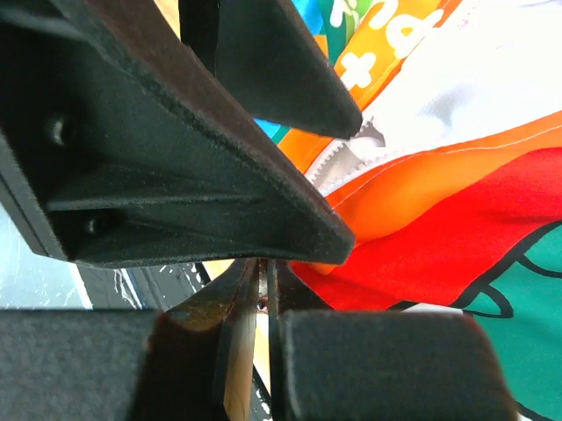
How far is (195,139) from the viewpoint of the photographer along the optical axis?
2.76 inches

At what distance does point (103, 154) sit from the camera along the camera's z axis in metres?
0.078

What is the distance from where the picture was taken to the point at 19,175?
6.4 cm

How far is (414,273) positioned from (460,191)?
1.62 inches

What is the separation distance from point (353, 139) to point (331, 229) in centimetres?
10.7

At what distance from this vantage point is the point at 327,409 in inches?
1.10

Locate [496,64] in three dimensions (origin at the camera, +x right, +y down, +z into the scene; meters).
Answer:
(0.097, -0.064, 0.151)

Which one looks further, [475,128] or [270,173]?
[475,128]

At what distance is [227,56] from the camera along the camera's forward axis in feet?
0.425

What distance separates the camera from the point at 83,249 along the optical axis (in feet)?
0.300

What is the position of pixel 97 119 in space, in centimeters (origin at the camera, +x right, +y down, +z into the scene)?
(-3.7, -1.8, 7.0)

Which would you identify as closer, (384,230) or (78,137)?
(78,137)

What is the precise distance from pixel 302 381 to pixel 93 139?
6.8cm

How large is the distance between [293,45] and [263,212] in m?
0.071

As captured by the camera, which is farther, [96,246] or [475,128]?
[475,128]

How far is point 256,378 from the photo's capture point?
0.744 ft

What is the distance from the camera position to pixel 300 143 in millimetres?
184

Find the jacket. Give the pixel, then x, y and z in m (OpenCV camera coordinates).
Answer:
(421, 228), at (0.065, 0.009, 0.155)
